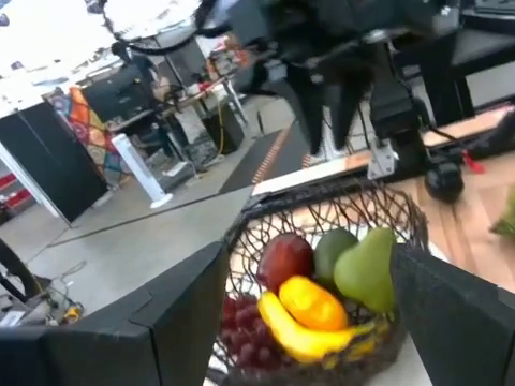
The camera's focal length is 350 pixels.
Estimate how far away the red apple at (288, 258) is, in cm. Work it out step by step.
Actual span ~ 8.2 cm
Opposite edges: (256, 275), (311, 247)
Span in the image = sqrt((311 - 256)**2 + (275 - 247)**2) = 62 px
Depth = focal length * actual span / span in the image = 350 * 8.2 / 62 = 46.3 cm
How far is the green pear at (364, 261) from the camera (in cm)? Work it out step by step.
Actual span ~ 7.4 cm
Opposite edges: (363, 304), (365, 237)
Span in the image = sqrt((365 - 363)**2 + (304 - 237)**2) = 67 px
Depth = focal length * actual span / span in the image = 350 * 7.4 / 67 = 38.7 cm
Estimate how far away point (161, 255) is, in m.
2.890
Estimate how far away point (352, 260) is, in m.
0.375
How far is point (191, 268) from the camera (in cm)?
8.4
